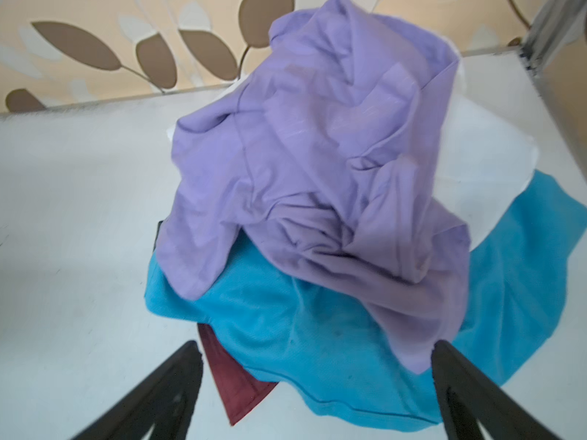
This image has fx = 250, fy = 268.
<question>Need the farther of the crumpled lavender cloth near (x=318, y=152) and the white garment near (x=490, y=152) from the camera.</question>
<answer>The white garment.</answer>
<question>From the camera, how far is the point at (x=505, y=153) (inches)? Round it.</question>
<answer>9 inches.</answer>
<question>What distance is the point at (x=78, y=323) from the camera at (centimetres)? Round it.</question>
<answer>31 centimetres.</answer>
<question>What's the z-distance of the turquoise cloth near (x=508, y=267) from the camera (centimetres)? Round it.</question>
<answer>22 centimetres.</answer>
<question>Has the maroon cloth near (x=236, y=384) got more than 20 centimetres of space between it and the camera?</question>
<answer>Yes.</answer>
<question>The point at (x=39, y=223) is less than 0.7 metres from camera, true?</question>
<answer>Yes.</answer>
